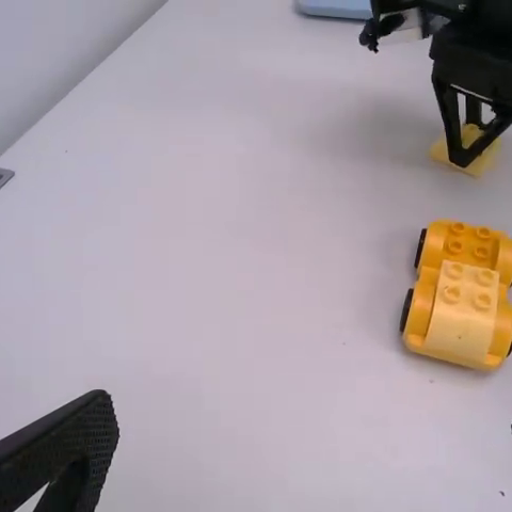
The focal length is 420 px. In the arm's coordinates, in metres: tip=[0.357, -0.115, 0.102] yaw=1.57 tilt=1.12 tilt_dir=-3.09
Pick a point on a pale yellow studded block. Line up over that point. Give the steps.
Pale yellow studded block: at (462, 304)
Where the gripper would land: (347, 502)
Offset right in the image ≈ 0.066 m
Offset up in the image ≈ 0.085 m
Image right, in the arm's axes = (cos(yaw), sin(yaw)) = (cos(1.57), sin(1.57)) = (0.001, 1.000)
Image up, in the arm's axes = (-sin(yaw), cos(yaw)) = (-1.000, 0.001)
Move = offset right * image right + offset up * image up = 0.066 * (0.001, 1.000) + 0.085 * (-1.000, 0.001) = (-0.085, 0.066) m
Goal = tip + move = (0.357, -0.115) + (-0.085, 0.066) = (0.272, -0.049) m
Distance to move = sqrt((-0.085)^2 + 0.066^2) = 0.108 m
Already lined up (within 0.02 m)? 0.108 >= 0.02, so no
